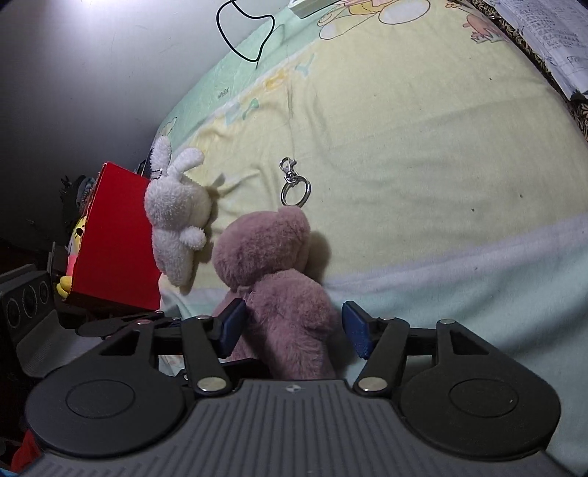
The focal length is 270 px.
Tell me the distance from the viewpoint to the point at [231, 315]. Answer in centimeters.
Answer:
11 centimeters, roughly.
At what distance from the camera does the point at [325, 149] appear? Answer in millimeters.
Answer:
It's roughly 219 millimeters from the lens.
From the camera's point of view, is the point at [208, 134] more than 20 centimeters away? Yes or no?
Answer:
Yes
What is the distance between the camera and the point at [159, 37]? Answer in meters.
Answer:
0.45 meters or so.
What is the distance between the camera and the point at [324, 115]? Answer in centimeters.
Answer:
Roughly 23 centimeters.
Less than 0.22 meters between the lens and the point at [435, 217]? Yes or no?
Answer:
Yes
